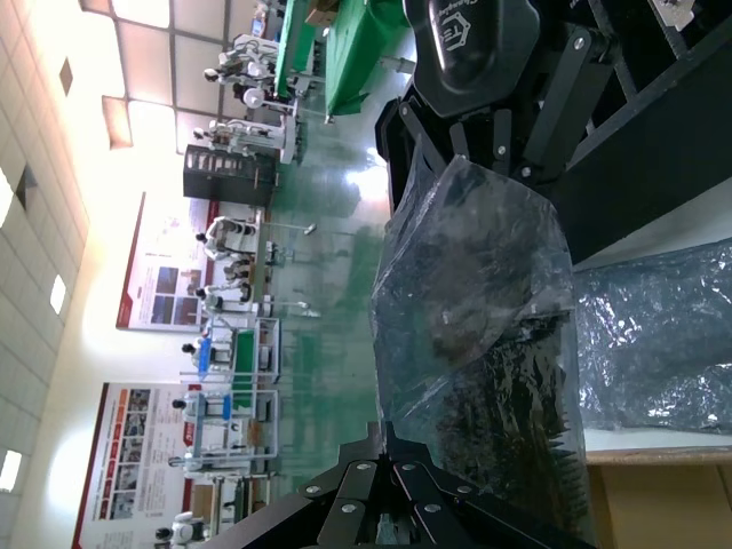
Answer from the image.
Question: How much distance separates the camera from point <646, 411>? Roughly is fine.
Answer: 0.4 m

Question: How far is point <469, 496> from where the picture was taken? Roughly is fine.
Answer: 0.1 m

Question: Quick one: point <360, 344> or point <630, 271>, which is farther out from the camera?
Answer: point <360, 344>

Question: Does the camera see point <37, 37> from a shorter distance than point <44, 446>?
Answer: yes

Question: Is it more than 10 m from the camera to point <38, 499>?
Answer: no

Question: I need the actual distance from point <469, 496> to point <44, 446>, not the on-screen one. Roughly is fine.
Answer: 7.5 m

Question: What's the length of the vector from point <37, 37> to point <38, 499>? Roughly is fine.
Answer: 5.6 m

